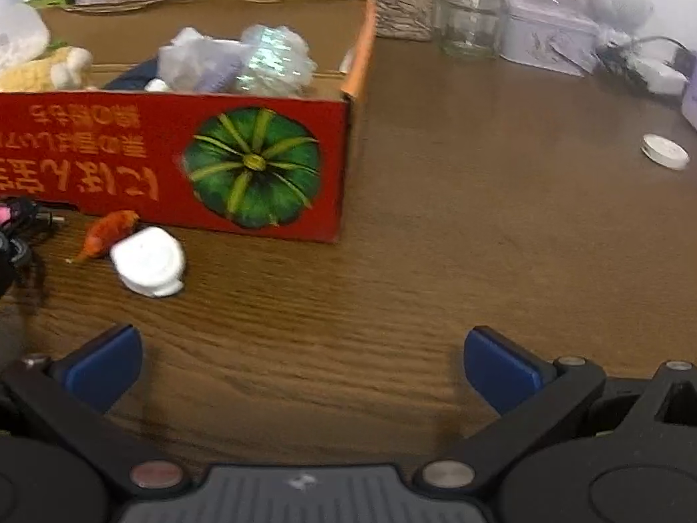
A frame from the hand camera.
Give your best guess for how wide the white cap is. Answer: around 0.030 m
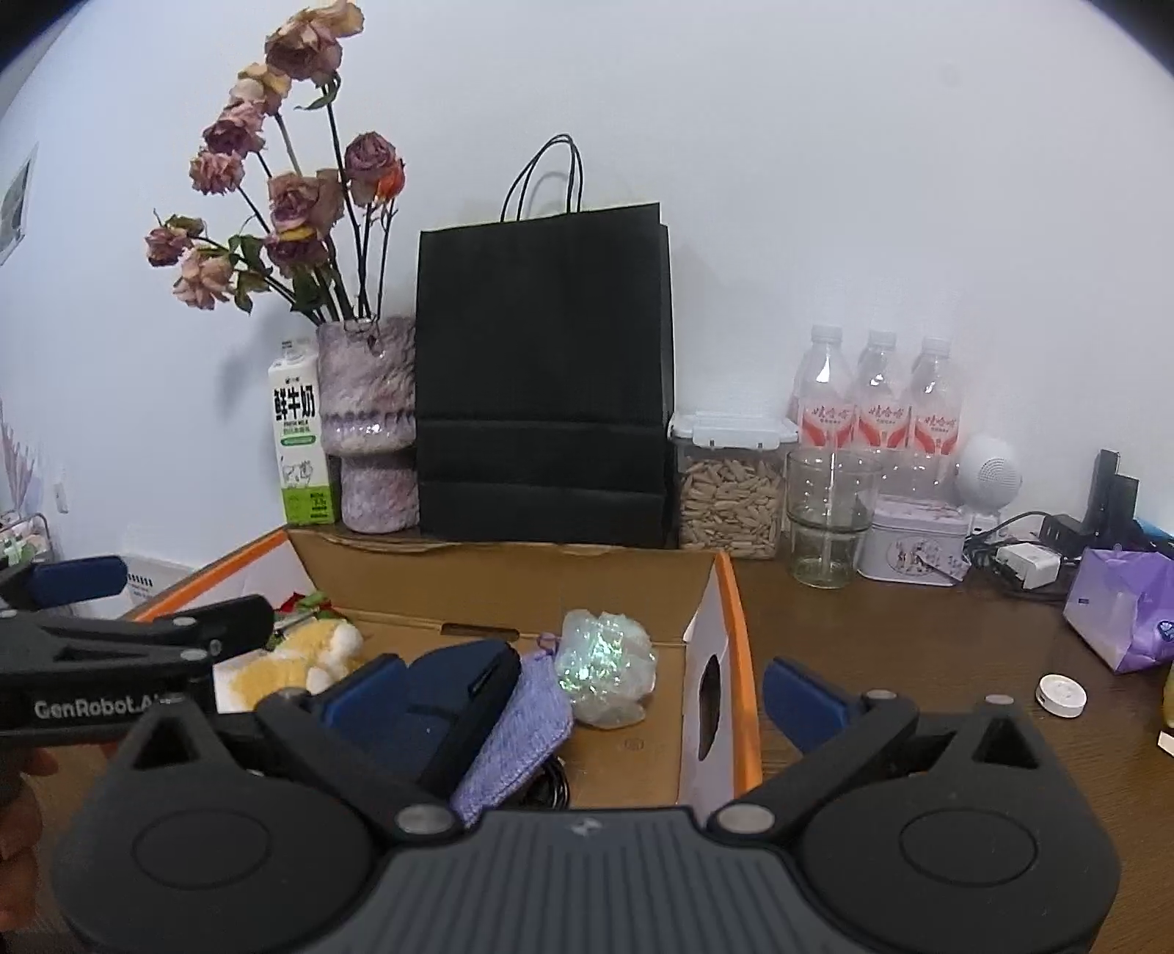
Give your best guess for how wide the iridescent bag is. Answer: around 0.054 m
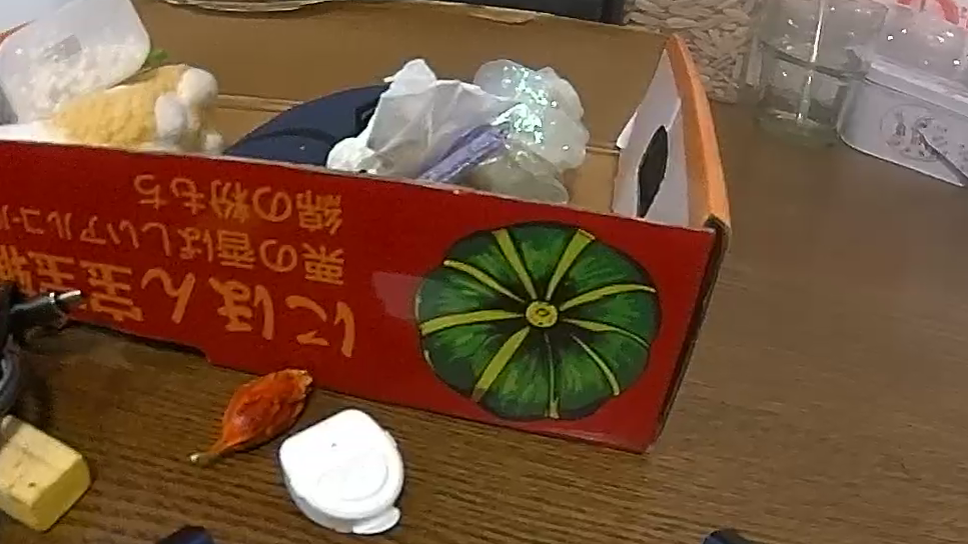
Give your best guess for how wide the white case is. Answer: around 0.029 m
